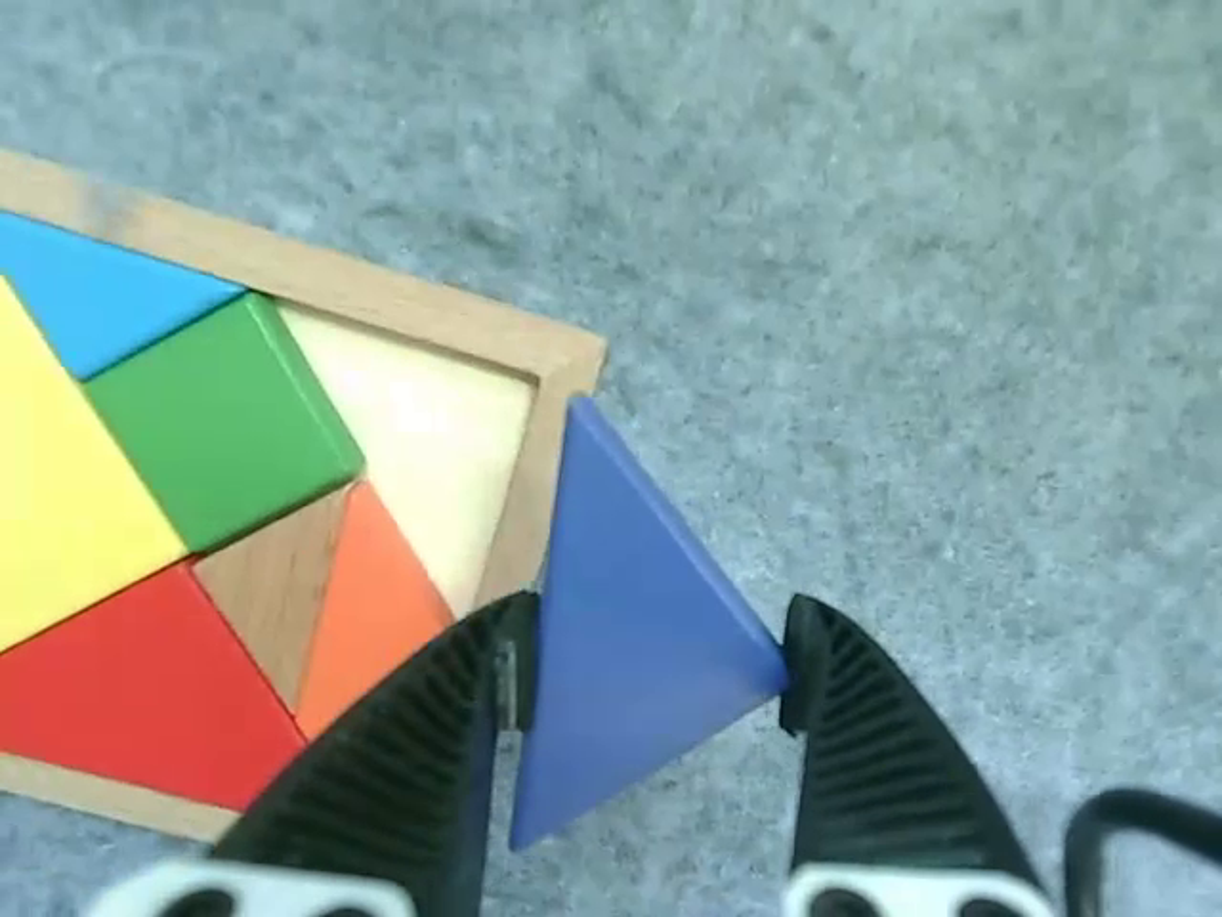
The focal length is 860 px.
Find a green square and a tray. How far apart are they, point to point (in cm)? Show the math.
Green square: pixel (220, 411), depth ≈ 15.2 cm
Tray: pixel (382, 306), depth ≈ 15.0 cm
Gap in the image plane ≈ 3.4 cm
Depth gap = 15.2 - 15.0 = 0.2 cm
Distance = √(gap in the image plane² + depth gap²) = √(3.4² + 0.2²) = 3.4 cm
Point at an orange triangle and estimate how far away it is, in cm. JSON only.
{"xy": [375, 602], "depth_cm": 16.1}
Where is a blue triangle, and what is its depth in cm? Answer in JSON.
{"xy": [621, 572], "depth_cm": 10.7}
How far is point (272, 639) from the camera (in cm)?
16.2
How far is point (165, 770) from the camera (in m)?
0.168
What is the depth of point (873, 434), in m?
0.167
